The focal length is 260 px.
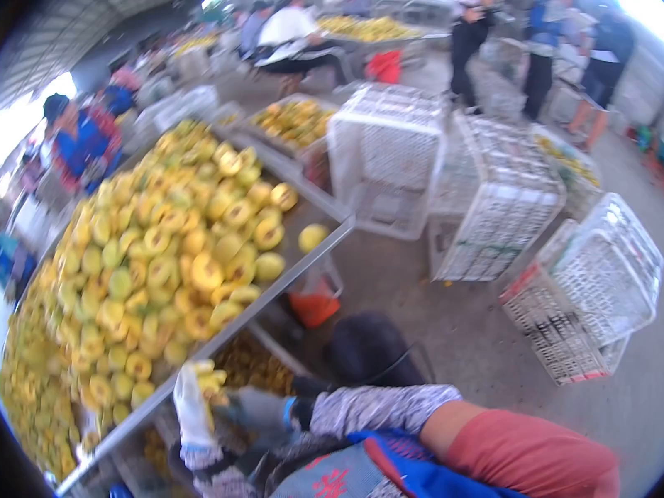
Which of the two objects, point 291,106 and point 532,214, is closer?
point 532,214

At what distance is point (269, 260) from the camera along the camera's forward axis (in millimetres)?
547

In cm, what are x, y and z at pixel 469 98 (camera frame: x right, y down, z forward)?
(84.0, -93.3, 120.7)

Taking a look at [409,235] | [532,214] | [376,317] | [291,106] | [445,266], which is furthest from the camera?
[291,106]

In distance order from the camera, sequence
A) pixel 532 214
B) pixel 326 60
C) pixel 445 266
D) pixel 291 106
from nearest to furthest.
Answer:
1. pixel 532 214
2. pixel 445 266
3. pixel 291 106
4. pixel 326 60

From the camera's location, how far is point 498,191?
48.1 cm

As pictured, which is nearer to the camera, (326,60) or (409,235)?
(409,235)

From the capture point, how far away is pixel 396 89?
2.388 feet

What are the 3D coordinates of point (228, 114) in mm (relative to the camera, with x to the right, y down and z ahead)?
(-606, -751, 1221)

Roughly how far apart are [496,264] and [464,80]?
1.257 metres

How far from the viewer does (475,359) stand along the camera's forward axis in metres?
0.696

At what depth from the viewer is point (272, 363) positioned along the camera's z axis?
671mm

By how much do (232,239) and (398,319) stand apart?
0.604 meters

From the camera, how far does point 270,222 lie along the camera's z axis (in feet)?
1.863

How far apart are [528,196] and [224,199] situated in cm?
74.2

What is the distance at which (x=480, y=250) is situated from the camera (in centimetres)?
67.4

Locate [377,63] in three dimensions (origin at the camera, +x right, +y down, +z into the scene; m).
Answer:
(0.312, -1.384, 1.513)

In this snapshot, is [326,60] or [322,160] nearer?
[322,160]

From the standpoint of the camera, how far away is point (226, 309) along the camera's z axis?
0.438 metres

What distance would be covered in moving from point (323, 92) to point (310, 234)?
5.436 ft

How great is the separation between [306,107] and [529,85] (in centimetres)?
142.4

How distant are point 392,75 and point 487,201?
161.6cm

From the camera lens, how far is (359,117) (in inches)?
25.52
